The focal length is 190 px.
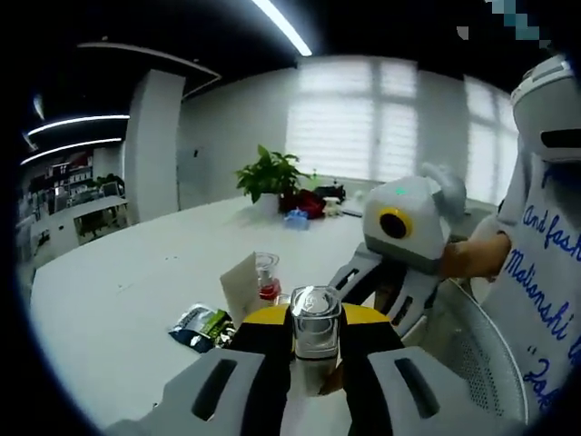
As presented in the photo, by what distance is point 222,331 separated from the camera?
283 millimetres

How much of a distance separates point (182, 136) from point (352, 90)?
3.028m

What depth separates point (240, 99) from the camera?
234.9 cm

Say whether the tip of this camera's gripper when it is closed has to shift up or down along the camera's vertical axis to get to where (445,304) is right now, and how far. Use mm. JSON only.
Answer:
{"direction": "down", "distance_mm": 63}

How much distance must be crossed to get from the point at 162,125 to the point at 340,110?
2.451 metres

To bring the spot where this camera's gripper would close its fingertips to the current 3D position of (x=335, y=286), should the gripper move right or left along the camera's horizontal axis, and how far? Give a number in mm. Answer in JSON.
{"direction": "right", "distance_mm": 26}

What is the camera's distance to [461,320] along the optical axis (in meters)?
0.161

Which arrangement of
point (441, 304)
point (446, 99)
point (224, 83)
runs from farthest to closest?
point (224, 83) → point (446, 99) → point (441, 304)

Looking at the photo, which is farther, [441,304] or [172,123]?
[172,123]

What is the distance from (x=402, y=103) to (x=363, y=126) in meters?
0.621

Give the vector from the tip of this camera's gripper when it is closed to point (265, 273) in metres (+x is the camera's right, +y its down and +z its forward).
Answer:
(-0.051, 0.011, 0.101)

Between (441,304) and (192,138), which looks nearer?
(441,304)

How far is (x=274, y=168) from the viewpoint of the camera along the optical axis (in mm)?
1002

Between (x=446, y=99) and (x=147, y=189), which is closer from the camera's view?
(x=446, y=99)

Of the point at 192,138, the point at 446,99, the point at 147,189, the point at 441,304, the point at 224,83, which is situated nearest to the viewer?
the point at 441,304

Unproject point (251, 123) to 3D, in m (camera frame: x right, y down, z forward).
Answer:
(-0.834, -1.410, 2.392)

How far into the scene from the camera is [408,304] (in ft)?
0.422

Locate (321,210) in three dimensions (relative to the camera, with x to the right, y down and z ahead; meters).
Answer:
(0.067, -0.070, 1.051)

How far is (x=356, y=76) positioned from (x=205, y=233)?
97.46 inches

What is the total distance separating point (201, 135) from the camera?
8.624 ft

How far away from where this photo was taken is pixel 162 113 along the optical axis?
5.728 ft

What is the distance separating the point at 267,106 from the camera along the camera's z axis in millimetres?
2281

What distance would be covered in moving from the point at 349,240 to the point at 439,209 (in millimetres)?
653

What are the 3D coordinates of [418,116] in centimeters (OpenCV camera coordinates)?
(131.2, -128.6, 179.8)

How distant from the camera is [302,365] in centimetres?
10.1

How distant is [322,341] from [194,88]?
3.839 m

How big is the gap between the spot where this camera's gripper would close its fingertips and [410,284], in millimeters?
87
